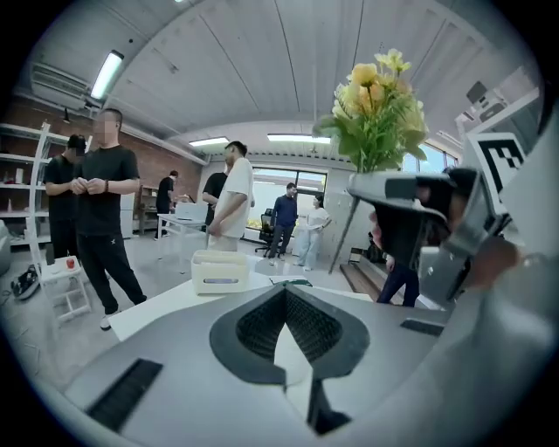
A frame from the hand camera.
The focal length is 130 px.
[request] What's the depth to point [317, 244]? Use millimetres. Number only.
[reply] 2484
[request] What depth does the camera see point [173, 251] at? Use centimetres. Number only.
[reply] 215
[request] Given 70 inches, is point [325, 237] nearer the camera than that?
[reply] No.
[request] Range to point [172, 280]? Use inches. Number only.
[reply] 54
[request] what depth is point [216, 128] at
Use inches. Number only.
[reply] 89
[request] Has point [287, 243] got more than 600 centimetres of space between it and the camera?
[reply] No.
